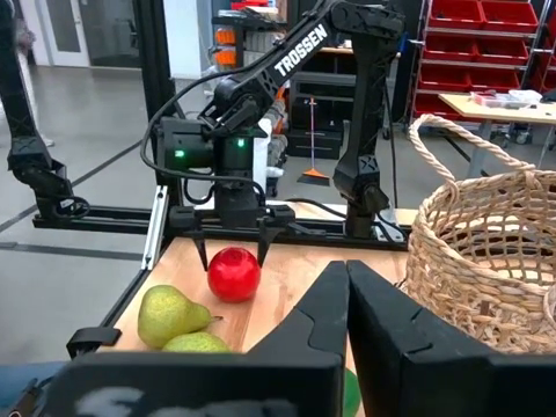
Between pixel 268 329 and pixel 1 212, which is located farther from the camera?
pixel 1 212

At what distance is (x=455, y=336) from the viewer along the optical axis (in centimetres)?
6.0

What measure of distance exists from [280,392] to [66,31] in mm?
6517

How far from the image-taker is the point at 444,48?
3.730 m

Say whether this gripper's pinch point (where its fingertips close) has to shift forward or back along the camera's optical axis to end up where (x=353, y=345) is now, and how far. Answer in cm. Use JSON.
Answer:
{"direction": "back", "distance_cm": 1.8}

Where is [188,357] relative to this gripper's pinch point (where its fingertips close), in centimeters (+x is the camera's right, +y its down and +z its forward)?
(-2.8, -0.5, -7.2)

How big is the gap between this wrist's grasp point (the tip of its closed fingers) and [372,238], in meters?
0.617

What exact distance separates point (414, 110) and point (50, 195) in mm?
3470

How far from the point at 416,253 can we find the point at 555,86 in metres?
4.396

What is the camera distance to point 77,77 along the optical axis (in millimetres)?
5583

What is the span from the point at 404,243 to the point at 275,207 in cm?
28.0

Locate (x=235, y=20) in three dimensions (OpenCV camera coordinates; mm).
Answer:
(-251, -1145, 2293)

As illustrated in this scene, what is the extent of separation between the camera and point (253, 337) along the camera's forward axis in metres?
0.506

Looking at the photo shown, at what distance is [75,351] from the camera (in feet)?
1.602

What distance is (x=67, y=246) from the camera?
2.165 m

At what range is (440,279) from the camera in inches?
14.46

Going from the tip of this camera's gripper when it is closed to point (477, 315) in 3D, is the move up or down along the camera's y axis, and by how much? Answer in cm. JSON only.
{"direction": "down", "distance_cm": 8.0}

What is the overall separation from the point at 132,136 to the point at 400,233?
3.768m

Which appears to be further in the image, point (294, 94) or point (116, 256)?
point (294, 94)

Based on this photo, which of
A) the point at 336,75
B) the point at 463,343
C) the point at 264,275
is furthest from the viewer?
the point at 336,75

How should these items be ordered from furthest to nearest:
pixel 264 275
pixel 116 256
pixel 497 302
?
pixel 116 256
pixel 264 275
pixel 497 302

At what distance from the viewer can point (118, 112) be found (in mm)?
4671

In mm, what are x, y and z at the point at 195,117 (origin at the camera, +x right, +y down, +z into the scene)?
(-109, -122, 511)

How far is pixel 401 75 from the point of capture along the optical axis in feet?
12.630

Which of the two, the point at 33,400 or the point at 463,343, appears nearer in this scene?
the point at 463,343

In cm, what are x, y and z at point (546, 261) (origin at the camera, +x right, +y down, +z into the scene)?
(37.4, 7.4, 48.9)

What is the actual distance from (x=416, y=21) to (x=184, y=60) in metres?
2.816
